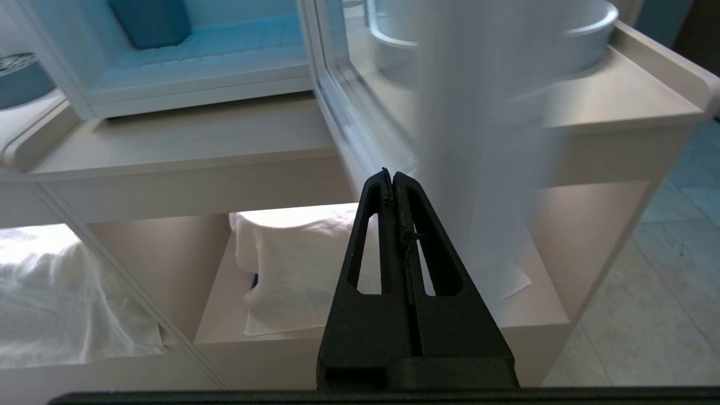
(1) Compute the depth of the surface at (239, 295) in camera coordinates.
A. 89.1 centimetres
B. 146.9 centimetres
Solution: A. 89.1 centimetres
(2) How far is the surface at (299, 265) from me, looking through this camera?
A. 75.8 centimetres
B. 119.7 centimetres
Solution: A. 75.8 centimetres
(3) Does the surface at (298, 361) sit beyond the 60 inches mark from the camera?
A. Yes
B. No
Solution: B. No
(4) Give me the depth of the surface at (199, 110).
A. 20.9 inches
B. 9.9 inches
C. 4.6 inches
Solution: A. 20.9 inches
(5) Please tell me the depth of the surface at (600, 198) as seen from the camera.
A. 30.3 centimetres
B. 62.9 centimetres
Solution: B. 62.9 centimetres
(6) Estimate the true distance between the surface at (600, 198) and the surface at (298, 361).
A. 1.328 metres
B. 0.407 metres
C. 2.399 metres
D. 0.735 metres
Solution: D. 0.735 metres
